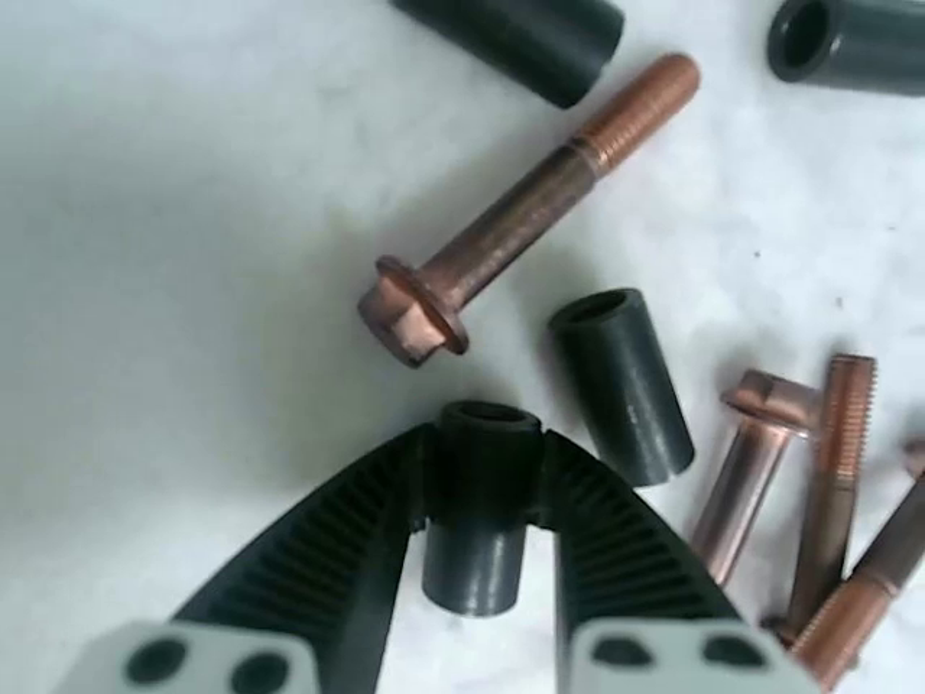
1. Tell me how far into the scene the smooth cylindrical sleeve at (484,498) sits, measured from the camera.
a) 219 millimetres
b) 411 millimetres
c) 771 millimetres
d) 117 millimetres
d
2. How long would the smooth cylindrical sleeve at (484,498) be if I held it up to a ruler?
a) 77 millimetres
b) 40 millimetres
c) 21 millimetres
b
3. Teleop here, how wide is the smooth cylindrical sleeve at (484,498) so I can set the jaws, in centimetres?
1.9 centimetres
